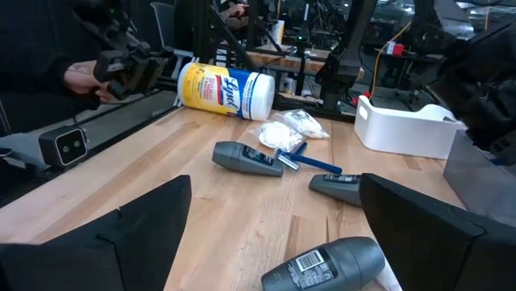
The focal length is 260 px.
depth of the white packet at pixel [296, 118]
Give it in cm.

55.4 cm.

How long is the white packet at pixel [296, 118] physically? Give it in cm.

11.4 cm.

